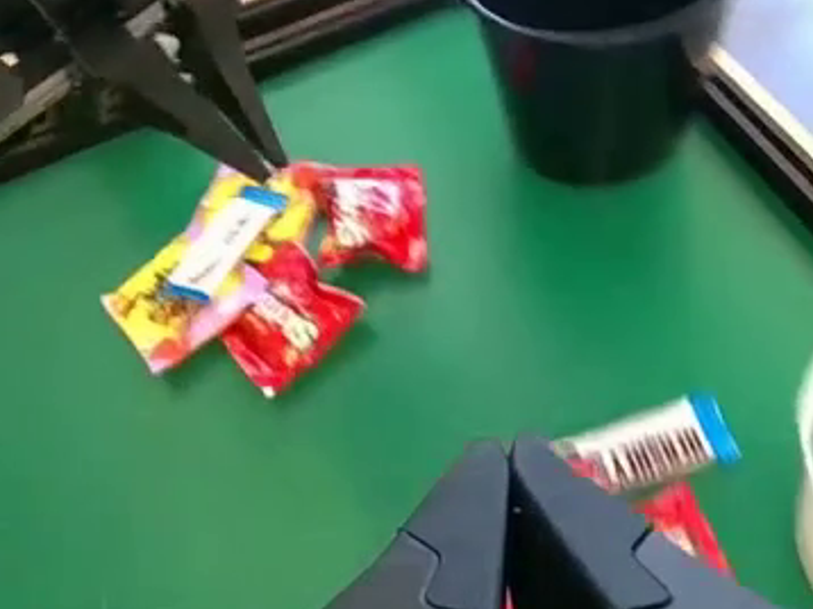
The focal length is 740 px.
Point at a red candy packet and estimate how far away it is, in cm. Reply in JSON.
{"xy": [287, 330], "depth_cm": 40.6}
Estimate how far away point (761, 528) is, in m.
0.327
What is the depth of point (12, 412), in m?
0.419
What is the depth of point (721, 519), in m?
0.332
